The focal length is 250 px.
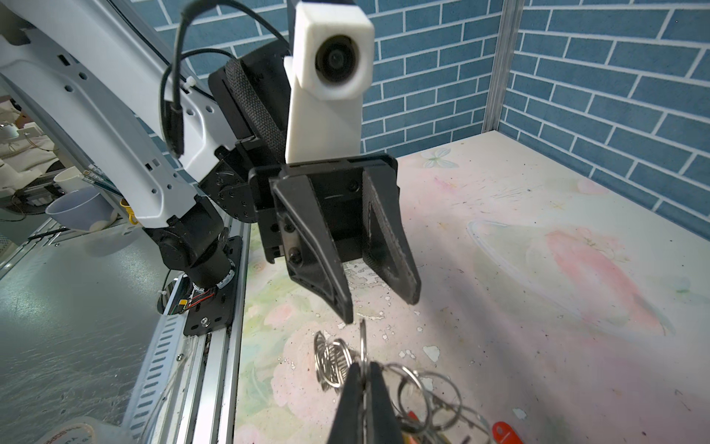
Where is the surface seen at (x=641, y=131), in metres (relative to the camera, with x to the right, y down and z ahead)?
(0.498, -0.169, 0.445)

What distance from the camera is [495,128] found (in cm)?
76.5

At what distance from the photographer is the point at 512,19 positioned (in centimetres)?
60.5

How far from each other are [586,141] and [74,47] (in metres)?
0.781

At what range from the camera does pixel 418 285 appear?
0.434 ft

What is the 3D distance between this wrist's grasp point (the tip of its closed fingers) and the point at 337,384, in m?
0.245

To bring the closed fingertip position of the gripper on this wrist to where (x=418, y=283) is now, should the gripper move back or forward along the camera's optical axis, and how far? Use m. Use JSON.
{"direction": "forward", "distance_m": 0.038}

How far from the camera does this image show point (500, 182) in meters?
0.548

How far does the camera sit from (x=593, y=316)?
0.323 m

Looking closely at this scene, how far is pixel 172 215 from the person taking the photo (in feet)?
1.041

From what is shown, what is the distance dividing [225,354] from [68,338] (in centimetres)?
28.9

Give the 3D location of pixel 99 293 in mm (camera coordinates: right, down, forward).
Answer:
(-495, 108, 471)

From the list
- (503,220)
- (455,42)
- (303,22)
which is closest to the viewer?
(303,22)

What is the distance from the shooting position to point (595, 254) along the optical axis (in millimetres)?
387

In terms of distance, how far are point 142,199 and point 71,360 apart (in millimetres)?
297

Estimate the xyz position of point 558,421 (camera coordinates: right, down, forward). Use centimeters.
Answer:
(20.1, 18.0, 25.4)

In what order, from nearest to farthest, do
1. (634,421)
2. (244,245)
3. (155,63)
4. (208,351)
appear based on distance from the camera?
(155,63) → (634,421) → (208,351) → (244,245)

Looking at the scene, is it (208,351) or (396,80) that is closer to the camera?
(208,351)

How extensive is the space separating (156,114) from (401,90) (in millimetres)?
582

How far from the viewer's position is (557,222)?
44.4cm

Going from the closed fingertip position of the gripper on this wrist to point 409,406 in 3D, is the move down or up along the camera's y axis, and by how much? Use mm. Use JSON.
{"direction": "down", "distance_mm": 131}

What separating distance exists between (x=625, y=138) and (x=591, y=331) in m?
0.386

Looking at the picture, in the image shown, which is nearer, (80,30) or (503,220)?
(80,30)

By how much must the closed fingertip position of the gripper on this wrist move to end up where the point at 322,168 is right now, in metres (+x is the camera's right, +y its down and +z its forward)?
(-0.021, -0.084, 0.050)

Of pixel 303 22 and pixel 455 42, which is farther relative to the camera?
pixel 455 42

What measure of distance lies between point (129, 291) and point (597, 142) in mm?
962

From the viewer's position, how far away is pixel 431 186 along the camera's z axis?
0.571m
